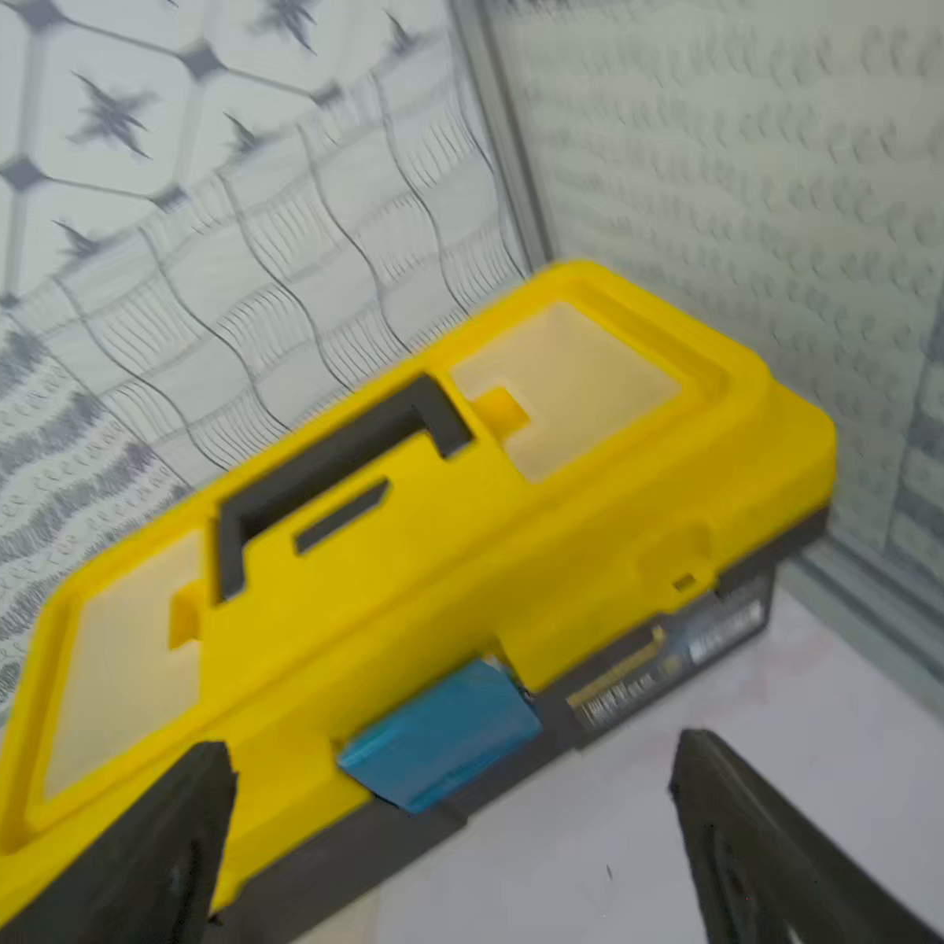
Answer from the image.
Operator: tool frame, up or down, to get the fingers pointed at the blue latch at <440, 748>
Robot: Move the gripper down.
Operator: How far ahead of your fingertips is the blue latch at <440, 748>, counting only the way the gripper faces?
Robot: 2.8in or so.
